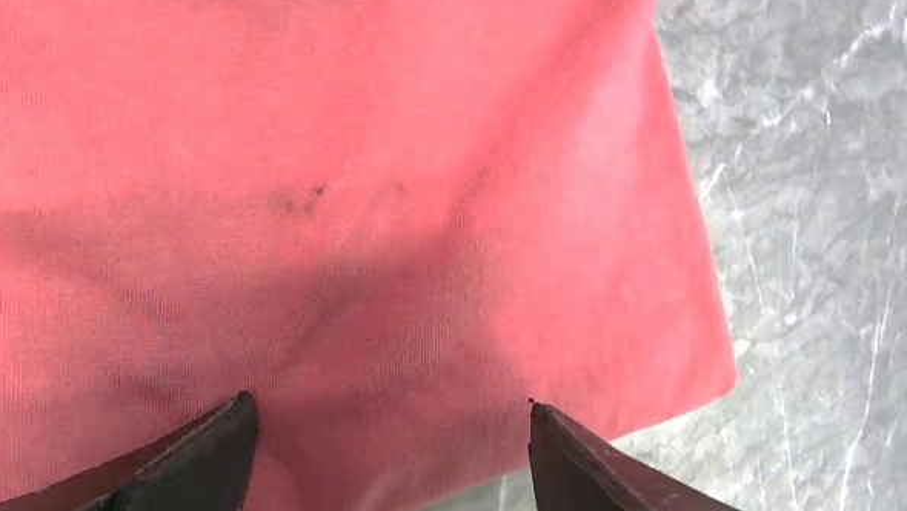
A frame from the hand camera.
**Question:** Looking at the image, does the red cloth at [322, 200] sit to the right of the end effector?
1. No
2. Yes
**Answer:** 1

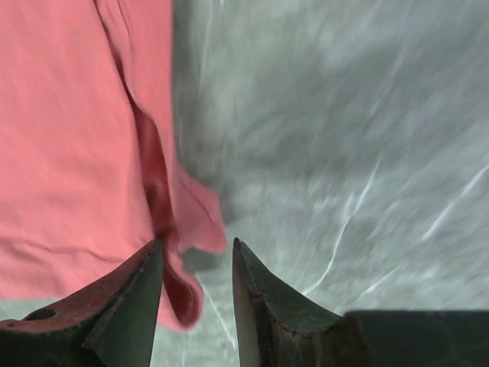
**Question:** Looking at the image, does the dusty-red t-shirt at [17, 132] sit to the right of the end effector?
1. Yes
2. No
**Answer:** 2

